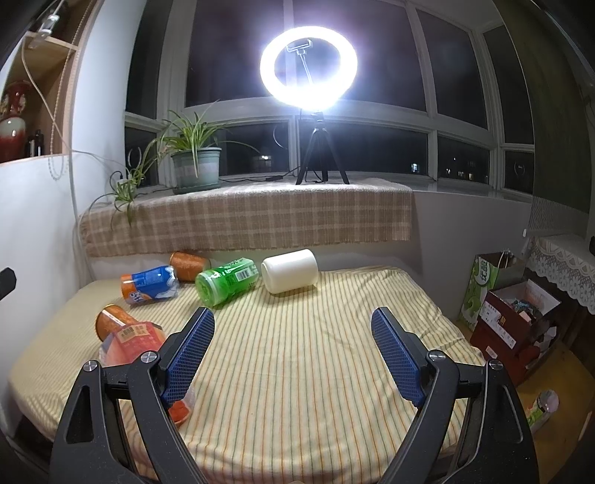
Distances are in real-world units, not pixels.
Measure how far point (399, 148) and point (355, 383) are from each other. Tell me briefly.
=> Estimated: 133.8 cm.
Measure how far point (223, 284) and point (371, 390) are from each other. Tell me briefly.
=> Estimated: 29.0 cm.
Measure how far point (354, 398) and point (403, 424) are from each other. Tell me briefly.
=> Estimated: 6.5 cm.
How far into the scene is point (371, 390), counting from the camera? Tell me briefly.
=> 21.4 cm.
